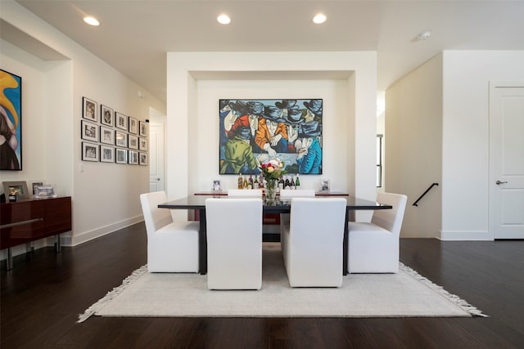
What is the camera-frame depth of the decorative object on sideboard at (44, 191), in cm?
309.2
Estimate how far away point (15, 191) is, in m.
2.830
